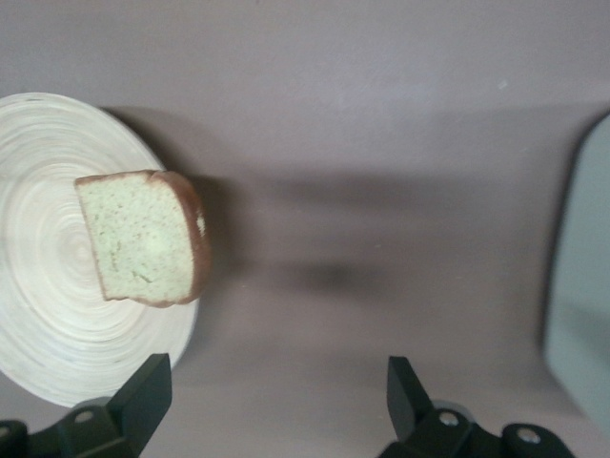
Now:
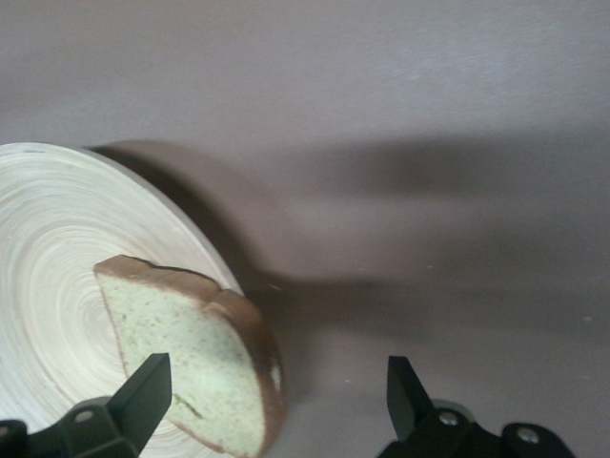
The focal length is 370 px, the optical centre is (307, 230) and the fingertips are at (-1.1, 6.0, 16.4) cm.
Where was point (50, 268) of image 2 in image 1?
[34, 202]
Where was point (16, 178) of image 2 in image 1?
[17, 124]
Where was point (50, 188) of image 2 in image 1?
[42, 131]
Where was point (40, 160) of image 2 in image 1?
[37, 107]
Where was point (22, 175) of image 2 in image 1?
[21, 121]
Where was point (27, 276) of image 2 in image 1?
[15, 210]
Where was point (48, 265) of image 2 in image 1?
[33, 200]
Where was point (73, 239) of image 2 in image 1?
[56, 175]
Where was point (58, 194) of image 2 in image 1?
[48, 136]
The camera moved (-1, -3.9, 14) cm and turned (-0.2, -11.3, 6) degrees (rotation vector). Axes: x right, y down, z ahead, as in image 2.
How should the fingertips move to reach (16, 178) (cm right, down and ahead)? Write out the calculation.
In image 1: (17, 124)
Lens distortion: small
Corrected for the turn = (17, 124) rotated by (0.2, 11.3, -6) degrees = (112, 159)
Disparity in x = 112 - 16 = 96 px
Pixels from centre = 112 - 307 = -195 px
Depth = (focal length * move right - pixels from centre * move ahead) / disparity = (370 * (-1) - (-195) * 14) / 96 = (-370 - (-2730)) / 96 = 2360 / 96 = 24.6 cm
Right of the camera ≈ -19.6 cm
Down from the camera ≈ -3.5 cm
From the fingertips = (right, down, depth) - fingertips = (-19.6, -3.5, 24.6) - (-1.1, 6.0, 16.4) = (-18.5, -9.5, 8.2) cm
Between the fingers? no
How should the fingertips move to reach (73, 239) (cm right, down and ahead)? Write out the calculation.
In image 1: (56, 175)
Lens distortion: small
Corrected for the turn = (56, 175) rotated by (0.2, 11.3, -6) degrees = (147, 200)
Disparity in x = 147 - 73 = 74 px
Pixels from centre = 147 - 307 = -160 px
Depth = (focal length * move right - pixels from centre * move ahead) / disparity = (370 * (-1) - (-160) * 14) / 74 = (-370 - (-2240)) / 74 = 1870 / 74 = 25.3 cm
Right of the camera ≈ -16.2 cm
Down from the camera ≈ 0.6 cm
From the fingertips = (right, down, depth) - fingertips = (-16.2, 0.6, 25.3) - (-1.1, 6.0, 16.4) = (-15.1, -5.4, 8.9) cm
Between the fingers? no
